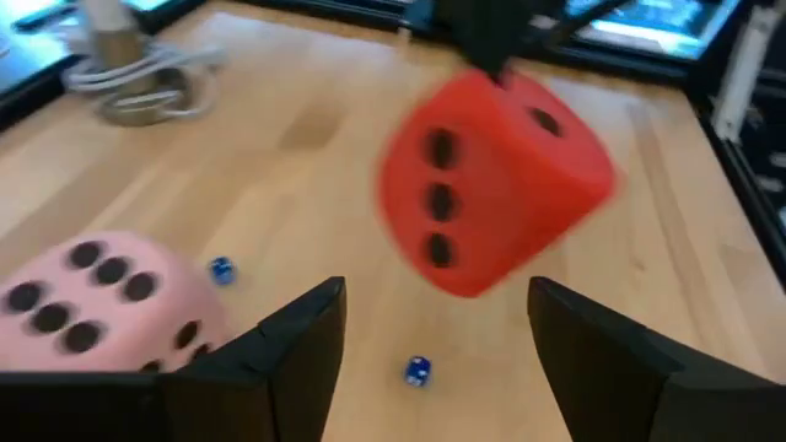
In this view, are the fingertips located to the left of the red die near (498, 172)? Yes
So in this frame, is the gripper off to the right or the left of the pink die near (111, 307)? right
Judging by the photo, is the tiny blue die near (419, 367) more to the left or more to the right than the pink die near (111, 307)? right
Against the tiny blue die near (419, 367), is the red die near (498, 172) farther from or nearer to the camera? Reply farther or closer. closer
